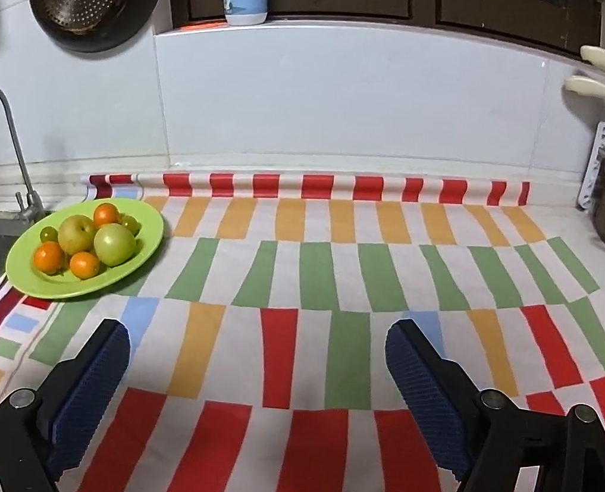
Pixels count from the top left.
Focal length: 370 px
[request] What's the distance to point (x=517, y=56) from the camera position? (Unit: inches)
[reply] Point (x=517, y=56) sits about 16.6 inches away.
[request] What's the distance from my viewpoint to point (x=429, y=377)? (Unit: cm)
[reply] 8.8 centimeters, roughly.
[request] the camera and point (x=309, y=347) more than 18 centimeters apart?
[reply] yes
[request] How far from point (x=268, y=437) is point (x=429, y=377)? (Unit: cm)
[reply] About 19.5 centimeters apart.
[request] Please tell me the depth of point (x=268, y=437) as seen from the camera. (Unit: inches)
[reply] I'd estimate 9.5 inches.
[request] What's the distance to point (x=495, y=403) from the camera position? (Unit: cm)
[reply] 7.5 centimeters or so.
